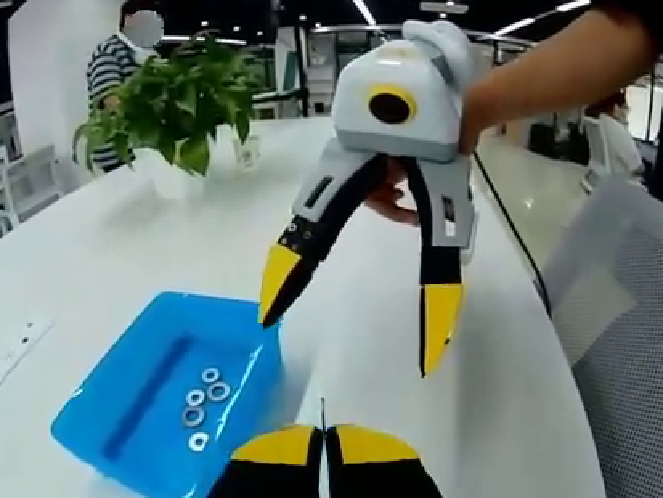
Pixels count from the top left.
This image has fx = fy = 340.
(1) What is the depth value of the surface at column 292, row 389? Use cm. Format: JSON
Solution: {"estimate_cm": 25.0}
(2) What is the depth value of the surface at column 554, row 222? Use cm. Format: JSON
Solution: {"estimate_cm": 232.0}
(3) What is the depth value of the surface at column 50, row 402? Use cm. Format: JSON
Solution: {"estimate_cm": 21.2}
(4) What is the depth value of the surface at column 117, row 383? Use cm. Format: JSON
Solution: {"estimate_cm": 21.1}
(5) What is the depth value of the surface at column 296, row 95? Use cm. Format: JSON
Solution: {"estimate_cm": 187.5}
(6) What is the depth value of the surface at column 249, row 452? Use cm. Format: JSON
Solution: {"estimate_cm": 8.2}
